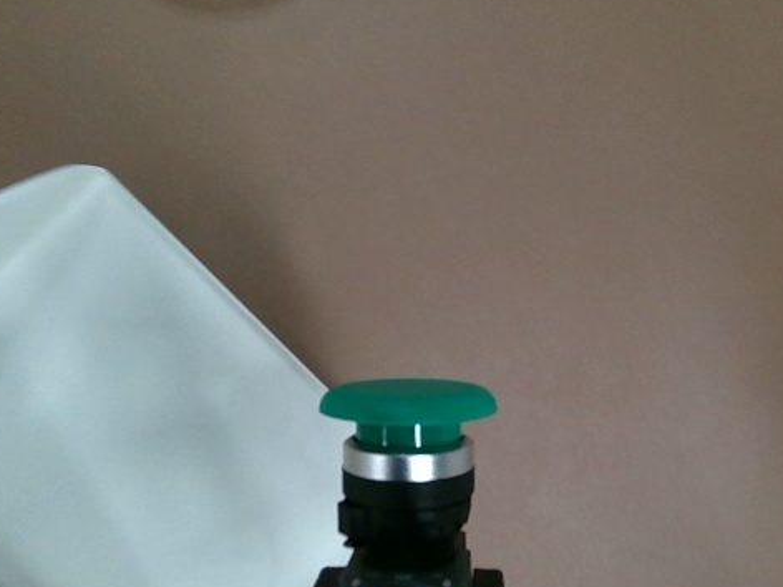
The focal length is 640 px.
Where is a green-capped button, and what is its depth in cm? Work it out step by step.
Position in the image: (403, 415)
Edge pixels: (327, 415), (490, 415)
Size in the image = 490 − 327 = 163 px
Actual size ≈ 3.5 cm
Depth = focal length × actual size ÷ size in the image = 640 × 3.5 ÷ 163 = 13.7 cm
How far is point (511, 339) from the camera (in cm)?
42.4
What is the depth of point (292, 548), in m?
0.339
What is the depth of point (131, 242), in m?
0.327
